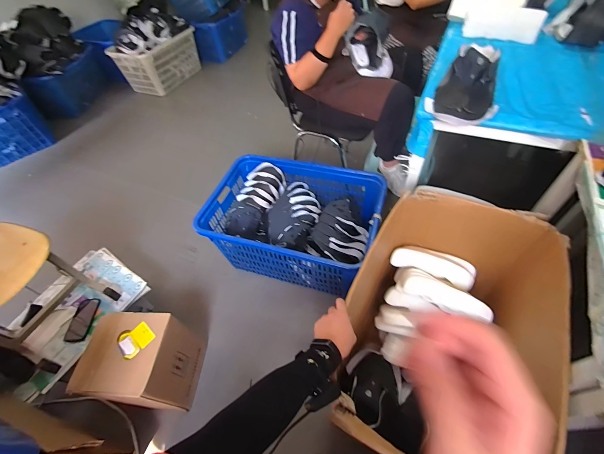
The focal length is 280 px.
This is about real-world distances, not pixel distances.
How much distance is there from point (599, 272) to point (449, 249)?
1.688ft

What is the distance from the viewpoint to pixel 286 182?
4.725ft

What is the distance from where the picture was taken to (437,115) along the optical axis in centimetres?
83.1

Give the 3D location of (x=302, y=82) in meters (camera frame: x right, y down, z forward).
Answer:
(0.001, -0.644, 1.264)

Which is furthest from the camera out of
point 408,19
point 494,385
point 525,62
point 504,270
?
point 408,19

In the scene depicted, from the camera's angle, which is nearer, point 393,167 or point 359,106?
point 359,106

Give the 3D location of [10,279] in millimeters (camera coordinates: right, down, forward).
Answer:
(-865, 156, 838)

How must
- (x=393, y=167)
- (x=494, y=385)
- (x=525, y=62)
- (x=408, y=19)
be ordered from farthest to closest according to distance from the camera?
1. (x=408, y=19)
2. (x=393, y=167)
3. (x=525, y=62)
4. (x=494, y=385)

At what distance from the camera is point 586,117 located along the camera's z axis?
0.777m

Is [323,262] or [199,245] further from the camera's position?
[199,245]

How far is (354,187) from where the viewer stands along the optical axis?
54.39 inches

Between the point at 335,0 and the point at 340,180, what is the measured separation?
2.416 ft

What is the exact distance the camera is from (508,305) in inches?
34.31

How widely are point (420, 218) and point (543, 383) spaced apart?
58.4 centimetres

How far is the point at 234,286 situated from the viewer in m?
1.533

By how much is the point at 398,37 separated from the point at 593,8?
1109 millimetres

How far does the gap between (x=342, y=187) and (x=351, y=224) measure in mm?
270

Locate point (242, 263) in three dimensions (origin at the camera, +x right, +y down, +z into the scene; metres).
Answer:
(-0.284, 0.172, 1.352)

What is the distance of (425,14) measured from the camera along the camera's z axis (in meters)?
1.711

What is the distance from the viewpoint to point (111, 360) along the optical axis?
89.4 cm

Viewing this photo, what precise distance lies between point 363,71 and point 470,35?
0.442 m

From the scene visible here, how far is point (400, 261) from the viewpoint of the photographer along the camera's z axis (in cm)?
104.5

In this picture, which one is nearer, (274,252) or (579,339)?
(579,339)
